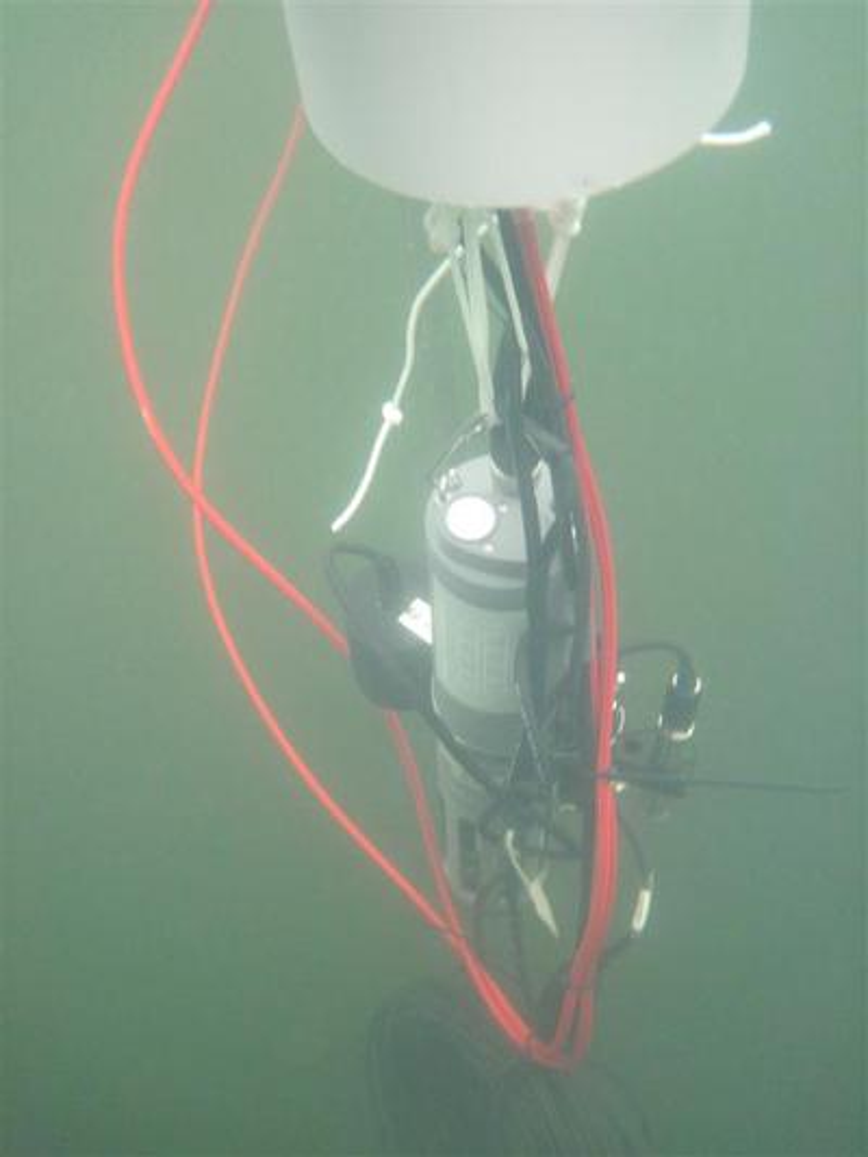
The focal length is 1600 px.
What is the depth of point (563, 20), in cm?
75.0
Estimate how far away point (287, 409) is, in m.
1.35
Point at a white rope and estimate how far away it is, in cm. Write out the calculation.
Pixel: (393, 400)
Opposite edges: (337, 532), (441, 261)
Size in pixels = √((441 − 337)² + (532 − 261)²) = 290 px
Physical size ≈ 18.1 cm
Distance = focal length × physical size ÷ size in pixels = 1600 × 18.1 ÷ 290 = 99.9 cm
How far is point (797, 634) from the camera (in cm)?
144.9
